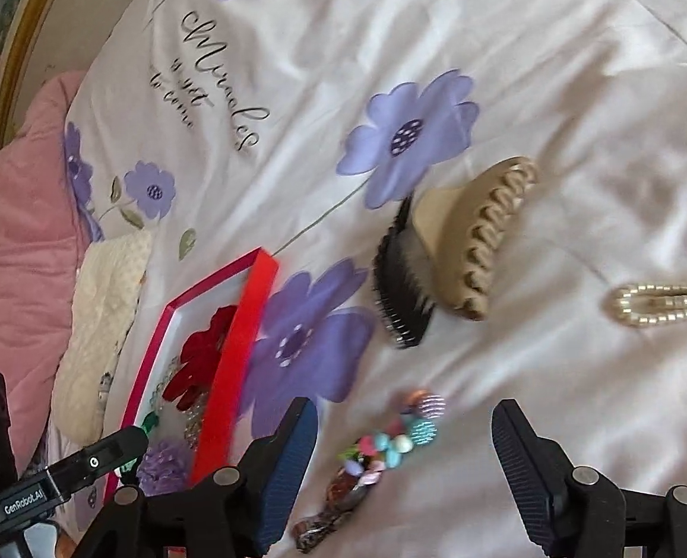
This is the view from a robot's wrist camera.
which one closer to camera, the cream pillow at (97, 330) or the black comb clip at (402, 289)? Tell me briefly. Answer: Looks like the black comb clip.
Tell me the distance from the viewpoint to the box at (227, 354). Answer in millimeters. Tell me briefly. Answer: Its depth is about 289 millimetres.
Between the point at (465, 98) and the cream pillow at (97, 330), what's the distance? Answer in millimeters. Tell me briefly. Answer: Around 719 millimetres.
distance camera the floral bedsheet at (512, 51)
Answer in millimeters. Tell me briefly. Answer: I'd say 285 millimetres.
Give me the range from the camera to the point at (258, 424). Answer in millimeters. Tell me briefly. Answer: The camera is 261 millimetres from the point at (258, 424).
